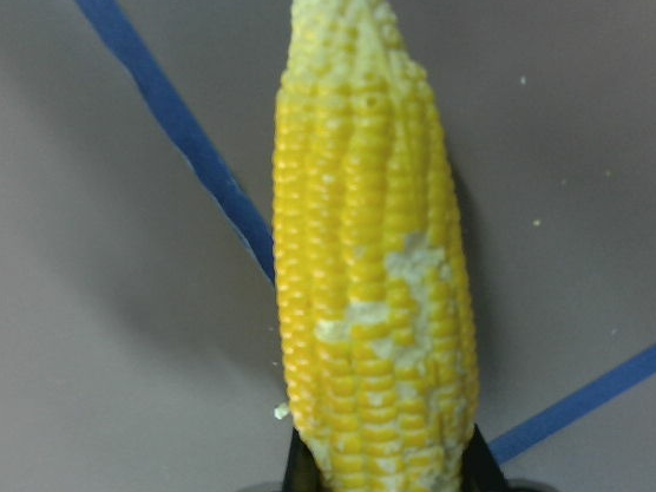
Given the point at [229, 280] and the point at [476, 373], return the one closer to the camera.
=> the point at [476, 373]
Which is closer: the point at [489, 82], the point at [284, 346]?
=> the point at [284, 346]
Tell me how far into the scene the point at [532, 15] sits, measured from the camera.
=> ~16.9 cm
